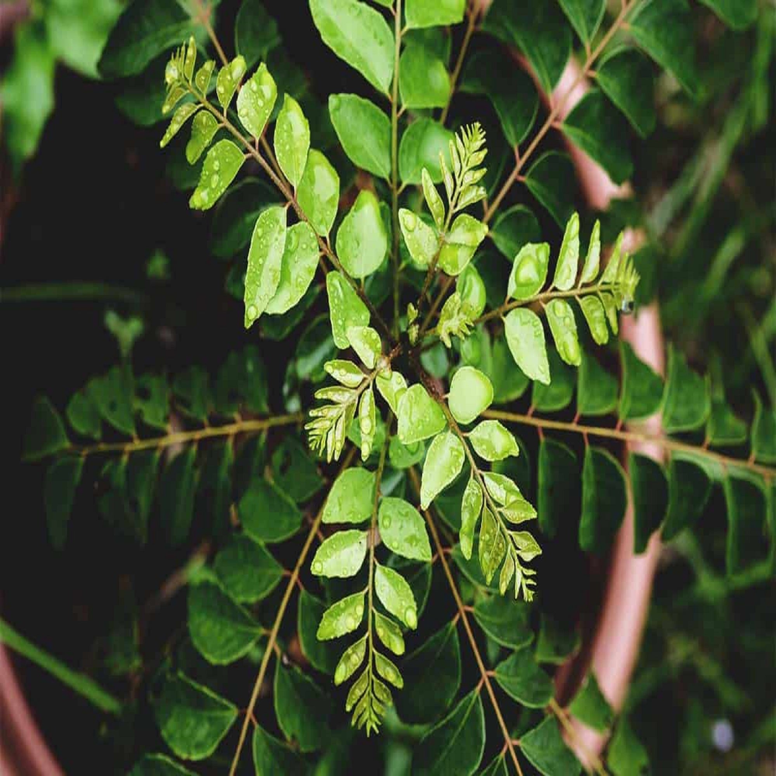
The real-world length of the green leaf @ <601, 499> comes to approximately 3 cm.
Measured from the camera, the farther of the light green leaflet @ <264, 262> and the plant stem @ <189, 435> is the plant stem.
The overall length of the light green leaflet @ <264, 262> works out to 3 cm.
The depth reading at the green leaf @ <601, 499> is 38 cm.
